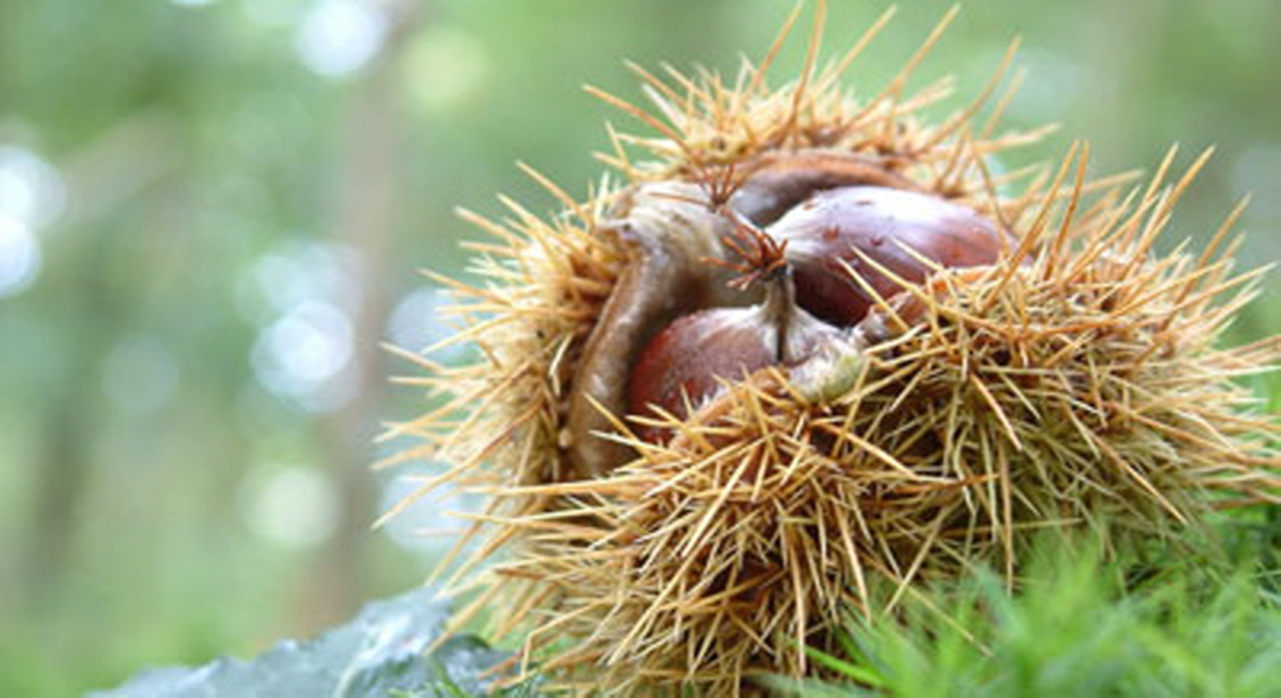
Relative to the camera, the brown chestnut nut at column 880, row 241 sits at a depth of 18.1 cm.
